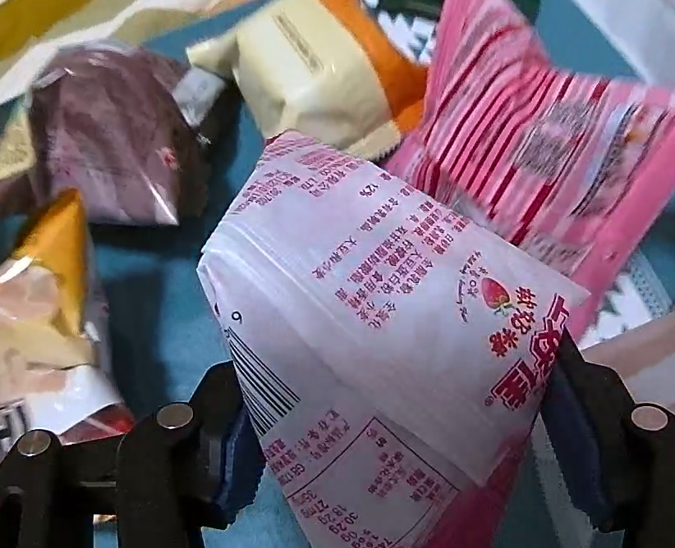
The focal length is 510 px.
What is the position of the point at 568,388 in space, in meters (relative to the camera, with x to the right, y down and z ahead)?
(0.043, 0.023, 0.089)

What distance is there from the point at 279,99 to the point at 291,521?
196 mm

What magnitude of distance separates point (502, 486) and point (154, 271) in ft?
0.690

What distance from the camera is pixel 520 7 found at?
0.303 metres

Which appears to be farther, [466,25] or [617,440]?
[466,25]

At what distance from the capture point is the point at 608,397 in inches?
3.27

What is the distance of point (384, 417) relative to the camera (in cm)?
9.2

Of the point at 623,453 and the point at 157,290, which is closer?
the point at 623,453

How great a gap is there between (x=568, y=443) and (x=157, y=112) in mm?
216

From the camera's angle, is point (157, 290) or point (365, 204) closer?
point (365, 204)

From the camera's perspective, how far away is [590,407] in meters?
0.082

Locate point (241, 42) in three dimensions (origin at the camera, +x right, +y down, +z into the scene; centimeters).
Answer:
(-5.4, -11.9, 24.2)

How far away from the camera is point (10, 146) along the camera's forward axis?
0.676ft

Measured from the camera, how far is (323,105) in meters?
0.225

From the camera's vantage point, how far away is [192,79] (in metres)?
0.263

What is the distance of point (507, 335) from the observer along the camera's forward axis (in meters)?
0.098

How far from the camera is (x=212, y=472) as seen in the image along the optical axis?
0.252 ft

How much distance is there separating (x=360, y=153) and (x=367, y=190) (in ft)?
0.464

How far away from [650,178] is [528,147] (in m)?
0.049

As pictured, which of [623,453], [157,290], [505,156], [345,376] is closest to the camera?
[623,453]

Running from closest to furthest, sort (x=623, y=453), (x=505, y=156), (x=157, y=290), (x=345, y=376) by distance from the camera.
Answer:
(x=623, y=453)
(x=345, y=376)
(x=505, y=156)
(x=157, y=290)

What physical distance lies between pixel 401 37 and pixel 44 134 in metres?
0.222

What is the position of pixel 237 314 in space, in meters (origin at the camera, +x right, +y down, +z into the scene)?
(-0.019, 0.008, 0.094)
